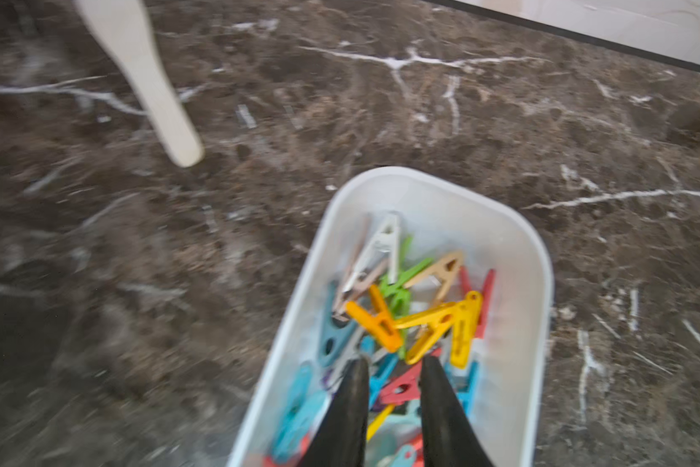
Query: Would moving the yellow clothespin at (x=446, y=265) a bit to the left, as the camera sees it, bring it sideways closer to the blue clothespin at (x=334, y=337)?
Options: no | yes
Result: yes
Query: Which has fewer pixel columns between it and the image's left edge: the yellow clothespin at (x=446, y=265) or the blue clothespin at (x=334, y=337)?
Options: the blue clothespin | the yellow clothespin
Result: the blue clothespin
